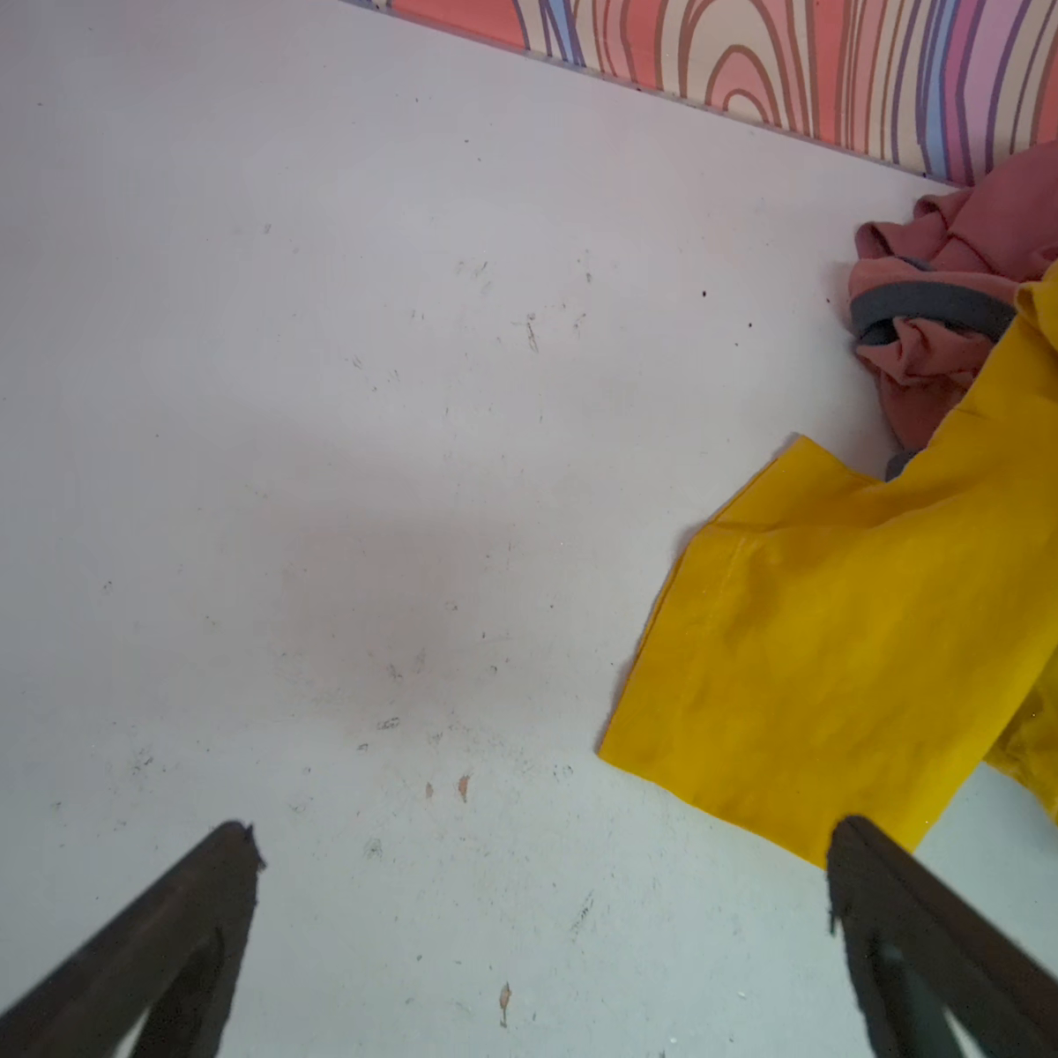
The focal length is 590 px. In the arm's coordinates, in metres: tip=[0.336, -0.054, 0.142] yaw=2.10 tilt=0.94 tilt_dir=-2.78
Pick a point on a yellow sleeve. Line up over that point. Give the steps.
Yellow sleeve: at (833, 642)
Spot straight below the gripper: (453, 844)
Gap right in the image ≈ 0.138 m
Gap up in the image ≈ 0.063 m
Image right, in the arm's axes = (cos(yaw), sin(yaw)) = (cos(2.10), sin(2.10)) = (-0.505, 0.863)
Image up, in the arm's axes = (-sin(yaw), cos(yaw)) = (-0.863, -0.505)
Move = gap right × image right + gap up × image up = 0.138 × (-0.505, 0.863) + 0.063 × (-0.863, -0.505) = (-0.124, 0.087) m
New position = tip + move = (0.336, -0.054) + (-0.124, 0.087) = (0.212, 0.033) m
Length of the move = √((-0.124)² + 0.087²) = 0.151 m
Lined up before the move (within 0.02 m)? 0.151 ≥ 0.02, so no
